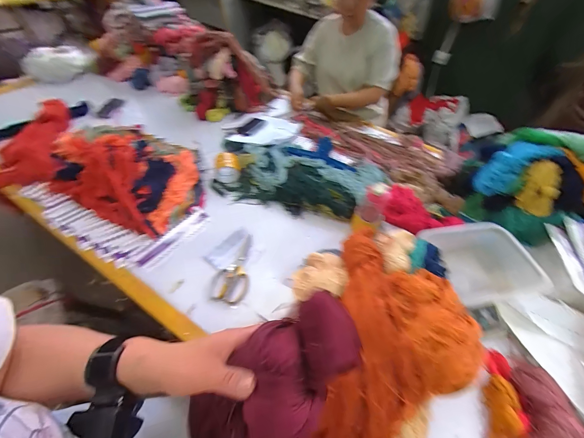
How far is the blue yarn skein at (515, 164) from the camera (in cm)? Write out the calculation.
Edge pixels: (477, 192), (543, 145)
Physical span: about 25.9 cm
Span in pixels = sqrt((543 - 477)^2 + (192 - 145)^2) = 81 px
Focal length: about 260 px
Distance = focal length * physical span / span in pixels = 260 * 25.9 / 81 = 83.1 cm
